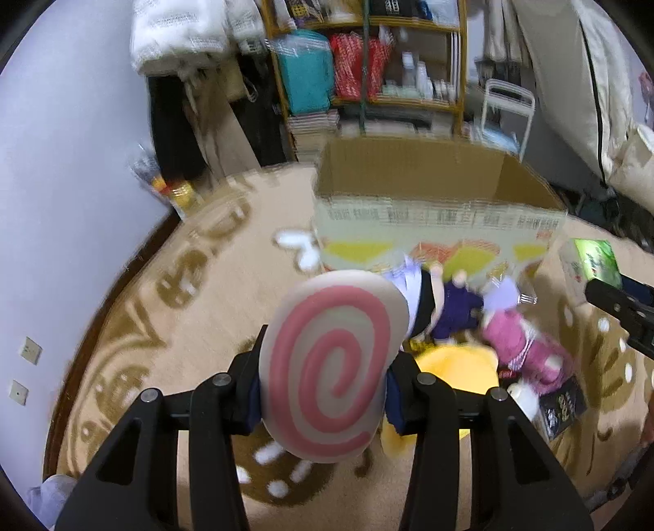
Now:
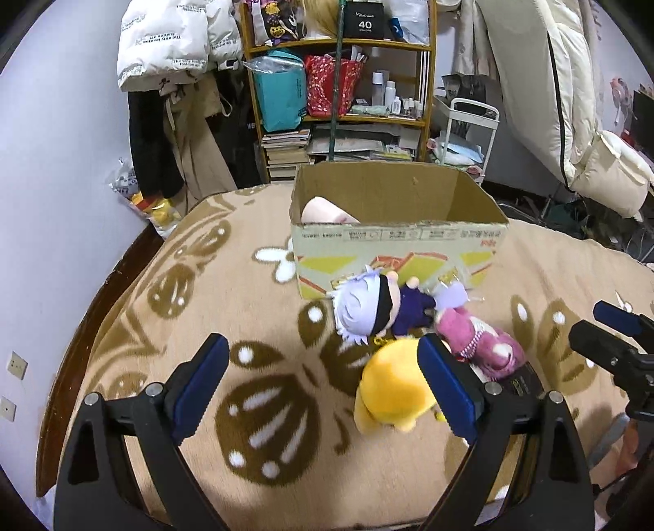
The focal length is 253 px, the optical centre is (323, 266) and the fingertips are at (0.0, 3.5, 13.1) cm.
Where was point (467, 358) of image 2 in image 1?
[515, 371]
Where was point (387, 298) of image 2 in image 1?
[429, 297]
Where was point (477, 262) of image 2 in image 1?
[530, 256]
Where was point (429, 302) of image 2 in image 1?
[476, 302]
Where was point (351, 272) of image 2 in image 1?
[387, 263]
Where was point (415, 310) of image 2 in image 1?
[461, 311]
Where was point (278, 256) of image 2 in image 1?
[301, 240]
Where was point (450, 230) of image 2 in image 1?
[506, 217]
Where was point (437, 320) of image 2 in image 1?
[484, 324]
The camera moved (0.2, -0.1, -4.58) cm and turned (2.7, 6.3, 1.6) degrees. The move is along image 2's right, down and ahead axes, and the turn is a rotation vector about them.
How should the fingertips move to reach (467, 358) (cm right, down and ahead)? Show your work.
Same point in image 1: (515, 371)
Lens distortion: too large to triangulate
Depth by eye ≈ 21.7 cm
Right of the camera ≈ 14.9 cm
Down from the camera ≈ 9.6 cm
From the fingertips = (right, down, depth) − fingertips = (14.9, 9.6, 21.7) − (0.0, 3.5, 13.1) = (14.9, 6.1, 8.6) cm
Would the fingertips close on that exact spot? no
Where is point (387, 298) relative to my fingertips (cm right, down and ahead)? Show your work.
Same point in image 1: (429, 297)
Lens distortion: too large to triangulate
Depth by eye ≈ 23.8 cm
Right of the camera ≈ 6.2 cm
Down from the camera ≈ 3.1 cm
From the fingertips = (right, down, depth) − fingertips = (6.2, 3.1, 23.8) − (0.0, 3.5, 13.1) = (6.2, -0.4, 10.7) cm
Would the fingertips close on that exact spot? no
